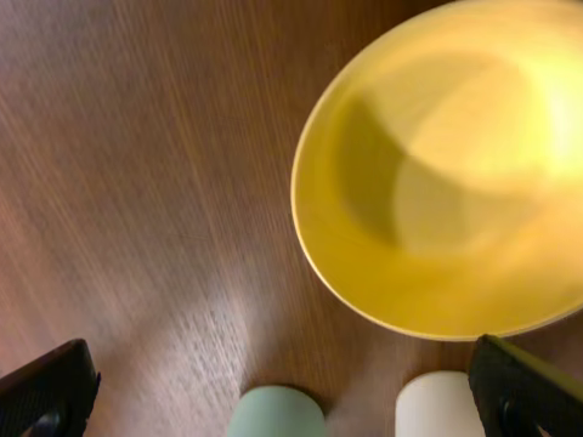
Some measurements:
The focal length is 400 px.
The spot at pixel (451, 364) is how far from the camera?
22.1 cm
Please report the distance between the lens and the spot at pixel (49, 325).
24.7 cm
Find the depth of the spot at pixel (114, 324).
23.9 cm
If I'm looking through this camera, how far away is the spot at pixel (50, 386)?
7.7 cm
